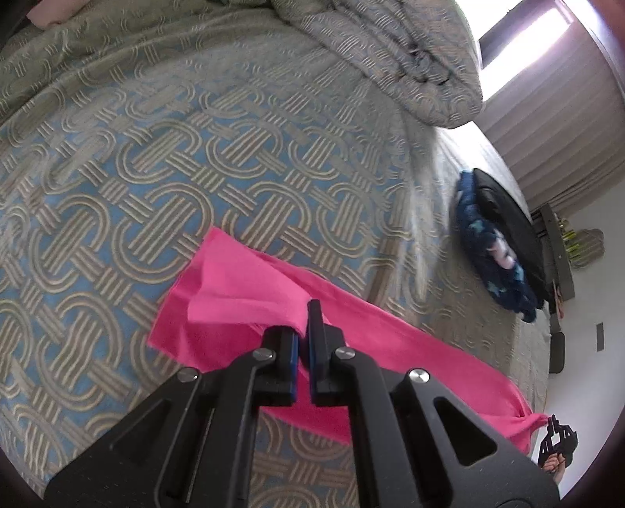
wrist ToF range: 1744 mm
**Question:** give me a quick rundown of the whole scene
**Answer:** A dark gripper is holding a bright pink cloth over a bed with a blue and beige patterned cover. Another gripper at the lower right, with a hand by it, has the far end of the cloth. Further back there's a bunched-up cover, a dark blue patterned item next to something black, a plant and a bright window with curtains.

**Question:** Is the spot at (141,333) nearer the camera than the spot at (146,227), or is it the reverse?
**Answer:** The spot at (141,333).

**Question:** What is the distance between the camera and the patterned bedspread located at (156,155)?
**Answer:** Around 17.0 cm.

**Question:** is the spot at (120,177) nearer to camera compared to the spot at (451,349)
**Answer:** Yep.

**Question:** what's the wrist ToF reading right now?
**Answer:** 1744 mm

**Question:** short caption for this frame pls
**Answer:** Two grippers handling a cloth on a bed

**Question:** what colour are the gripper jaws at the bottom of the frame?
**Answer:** mostly black

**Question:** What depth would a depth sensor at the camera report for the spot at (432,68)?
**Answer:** Around 35.2 cm.

